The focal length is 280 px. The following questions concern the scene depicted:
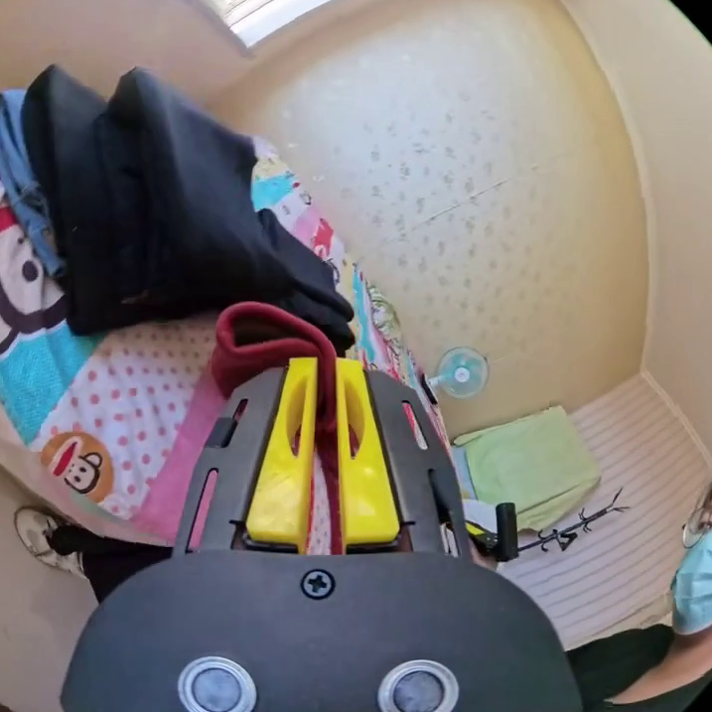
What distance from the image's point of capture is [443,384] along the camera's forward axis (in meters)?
1.76

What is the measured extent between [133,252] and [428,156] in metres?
1.48

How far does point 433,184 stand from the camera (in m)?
1.28

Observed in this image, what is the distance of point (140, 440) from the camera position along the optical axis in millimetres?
185

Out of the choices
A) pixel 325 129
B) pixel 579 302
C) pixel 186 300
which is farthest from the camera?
pixel 579 302

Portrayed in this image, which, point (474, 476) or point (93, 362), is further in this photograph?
point (474, 476)

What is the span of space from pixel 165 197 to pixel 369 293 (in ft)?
4.43

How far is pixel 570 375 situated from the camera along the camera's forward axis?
6.639 feet

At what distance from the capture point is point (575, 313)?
1679 millimetres

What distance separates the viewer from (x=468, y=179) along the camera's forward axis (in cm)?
124.8

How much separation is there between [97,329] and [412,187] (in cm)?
148.9

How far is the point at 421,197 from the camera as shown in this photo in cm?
131.8

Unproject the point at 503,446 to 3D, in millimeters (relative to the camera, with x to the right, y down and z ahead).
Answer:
(1276, 752, 2147)

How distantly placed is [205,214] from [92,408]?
191mm

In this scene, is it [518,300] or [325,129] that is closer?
[325,129]

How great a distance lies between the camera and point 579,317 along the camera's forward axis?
169.7cm

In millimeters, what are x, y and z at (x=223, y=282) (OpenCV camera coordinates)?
(-130, -75, 255)

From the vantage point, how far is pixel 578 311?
1.67 metres

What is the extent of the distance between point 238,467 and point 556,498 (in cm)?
246.9

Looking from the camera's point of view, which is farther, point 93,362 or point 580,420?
point 580,420

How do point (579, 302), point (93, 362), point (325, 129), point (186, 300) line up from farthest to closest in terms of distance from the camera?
point (579, 302)
point (325, 129)
point (186, 300)
point (93, 362)

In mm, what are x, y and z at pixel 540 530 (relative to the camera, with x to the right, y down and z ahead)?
(1498, 1346, 1687)

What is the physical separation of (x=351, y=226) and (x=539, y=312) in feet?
4.47
